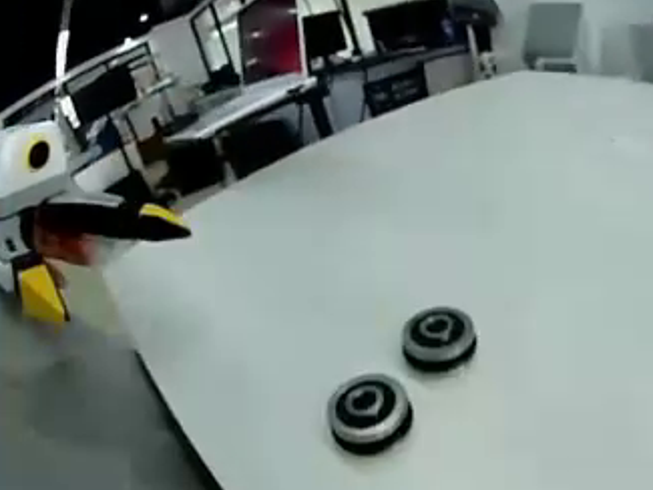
Q1. Between the spot at pixel column 352, row 288 and the spot at pixel column 475, row 388, how far is it (inches)? Tell me briefly.
A1. About 5.5 inches apart.

Q2. What's farther from the viewpoint: the spot at pixel column 633, row 398 or the spot at pixel column 228, row 5? Tell me briefly.
A2. The spot at pixel column 228, row 5 sits farther back.

Q3. Along the viewing direction, how far away is the spot at pixel column 437, row 51 (inches)? Tell me briefly.
A3. Somewhere near 89.8 inches.

Q4. Which is further off, the spot at pixel column 475, row 388 or the spot at pixel column 322, row 215? Tell me briefly.
A4. The spot at pixel column 322, row 215 is the farther one.

Q5. Between the spot at pixel column 352, row 288 and the spot at pixel column 119, row 39, what's closest to the camera? Tell me briefly.
A5. The spot at pixel column 352, row 288 is the nearer one.

Q6. Between the spot at pixel column 437, row 51 and the spot at pixel column 228, row 5, how far is it (inches)? Tell me briefly.
A6. That's roughly 146.3 inches.

